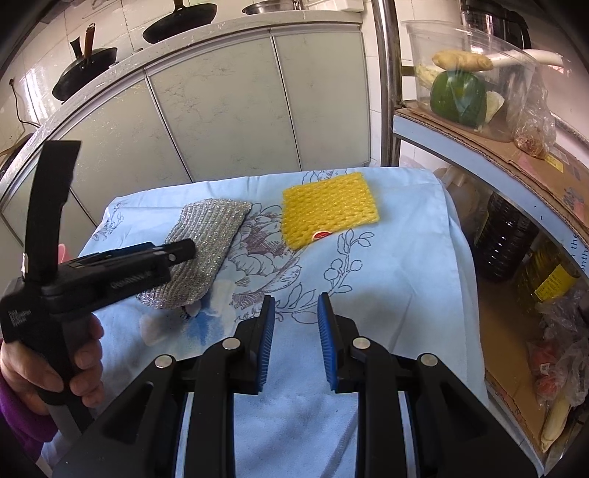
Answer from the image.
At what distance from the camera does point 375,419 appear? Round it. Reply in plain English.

I'd estimate 0.04 meters.

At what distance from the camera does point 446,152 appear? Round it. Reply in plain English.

I'd estimate 0.26 meters.

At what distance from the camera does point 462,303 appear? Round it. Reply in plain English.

I'd estimate 0.12 meters.

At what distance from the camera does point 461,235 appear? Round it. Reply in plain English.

I'd estimate 0.16 meters.

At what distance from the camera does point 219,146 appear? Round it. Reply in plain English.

I'd estimate 0.66 meters.

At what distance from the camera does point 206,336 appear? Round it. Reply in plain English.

I'd estimate 0.15 meters.

